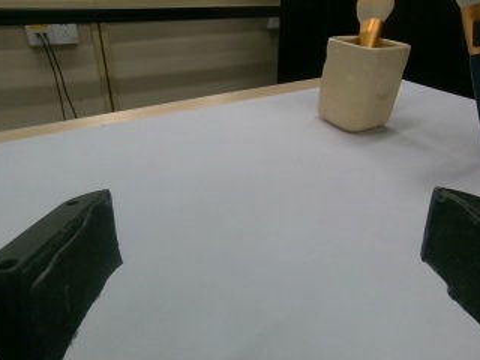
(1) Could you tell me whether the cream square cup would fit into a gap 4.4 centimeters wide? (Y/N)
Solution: N
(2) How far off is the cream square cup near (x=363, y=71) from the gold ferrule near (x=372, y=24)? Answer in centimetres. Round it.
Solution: 7 centimeters
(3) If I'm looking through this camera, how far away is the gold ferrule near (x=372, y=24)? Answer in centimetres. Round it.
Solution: Roughly 40 centimeters from the viewpoint.
